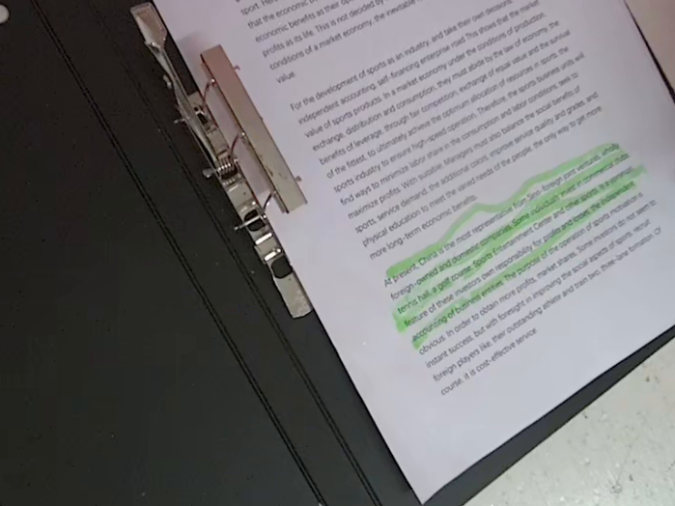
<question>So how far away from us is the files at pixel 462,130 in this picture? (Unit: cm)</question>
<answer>Depth: 31.4 centimetres.</answer>
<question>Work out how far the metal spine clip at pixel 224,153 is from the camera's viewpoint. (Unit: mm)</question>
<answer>Close to 288 millimetres.</answer>
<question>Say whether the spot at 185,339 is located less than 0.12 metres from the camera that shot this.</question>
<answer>Nope.</answer>
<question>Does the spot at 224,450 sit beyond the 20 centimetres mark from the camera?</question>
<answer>Yep.</answer>
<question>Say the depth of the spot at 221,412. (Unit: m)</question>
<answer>0.267 metres or so.</answer>
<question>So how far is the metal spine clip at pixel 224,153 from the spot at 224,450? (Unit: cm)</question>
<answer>About 11.9 centimetres.</answer>
